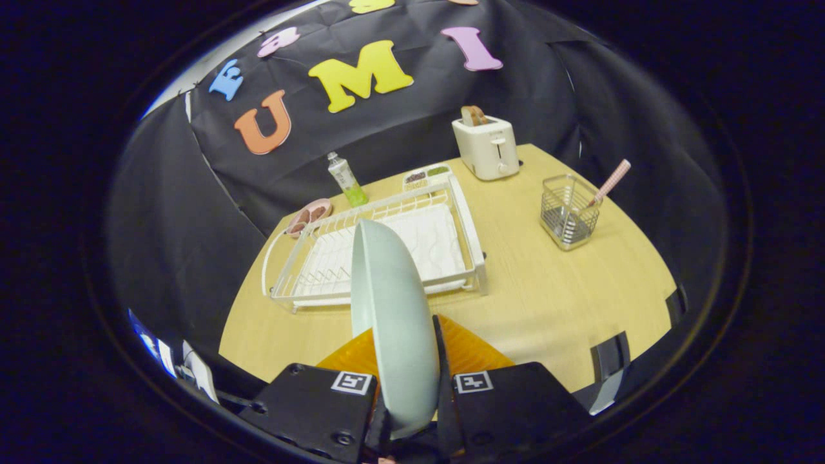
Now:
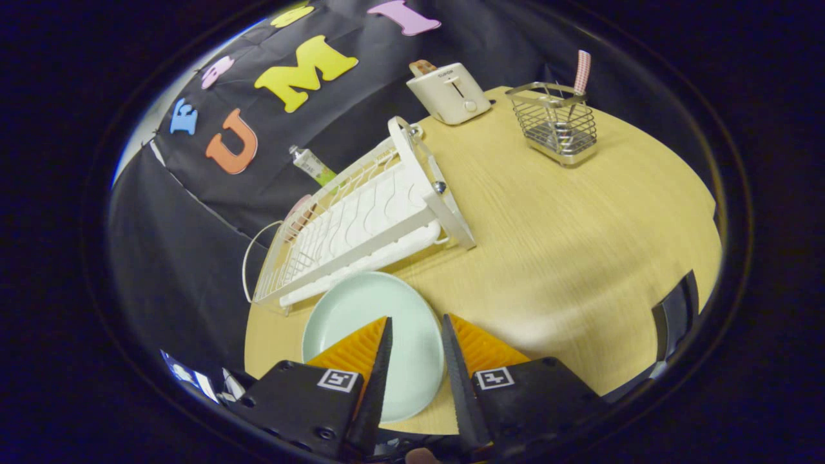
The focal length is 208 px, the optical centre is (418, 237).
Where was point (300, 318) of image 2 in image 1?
[310, 319]
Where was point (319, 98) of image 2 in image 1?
[364, 108]
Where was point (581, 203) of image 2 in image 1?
[563, 278]
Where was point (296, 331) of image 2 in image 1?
[305, 331]
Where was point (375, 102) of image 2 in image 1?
[414, 129]
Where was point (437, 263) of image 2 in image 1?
[457, 301]
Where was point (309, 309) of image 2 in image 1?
[321, 314]
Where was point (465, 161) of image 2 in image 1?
[487, 220]
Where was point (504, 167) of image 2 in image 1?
[517, 236]
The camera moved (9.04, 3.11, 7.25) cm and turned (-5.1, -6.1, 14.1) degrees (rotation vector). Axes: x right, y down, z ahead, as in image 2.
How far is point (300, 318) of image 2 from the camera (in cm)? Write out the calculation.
Match in image 1: (310, 319)
Lens distortion: too large to triangulate
Depth ≈ 30.7 cm
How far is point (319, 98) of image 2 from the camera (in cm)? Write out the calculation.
Match in image 1: (364, 108)
Lens distortion: too large to triangulate
Depth ≈ 51.4 cm
